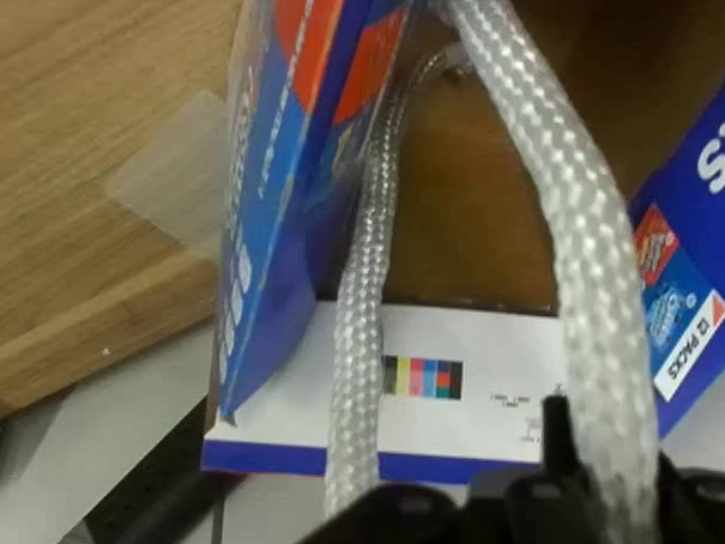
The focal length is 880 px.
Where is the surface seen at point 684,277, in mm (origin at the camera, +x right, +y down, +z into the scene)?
(115, 2, 306)

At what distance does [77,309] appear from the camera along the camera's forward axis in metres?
0.589

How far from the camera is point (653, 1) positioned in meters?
0.400

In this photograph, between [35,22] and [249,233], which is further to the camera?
[35,22]

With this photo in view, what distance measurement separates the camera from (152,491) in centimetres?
50.7

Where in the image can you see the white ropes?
(586,216)

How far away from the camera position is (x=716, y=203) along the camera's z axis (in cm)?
29.4

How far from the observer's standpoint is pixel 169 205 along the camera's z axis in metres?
0.532

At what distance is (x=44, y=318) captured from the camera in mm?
593

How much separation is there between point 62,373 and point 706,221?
1.565 ft

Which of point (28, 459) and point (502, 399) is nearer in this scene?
point (502, 399)

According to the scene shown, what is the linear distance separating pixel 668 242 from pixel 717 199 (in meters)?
0.028

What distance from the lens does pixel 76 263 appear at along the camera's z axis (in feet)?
1.840

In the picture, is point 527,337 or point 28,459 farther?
point 28,459

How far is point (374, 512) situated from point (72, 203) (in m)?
0.451

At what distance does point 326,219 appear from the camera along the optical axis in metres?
0.268

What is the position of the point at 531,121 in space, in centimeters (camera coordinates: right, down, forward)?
(3.3, -2.9, 16.9)
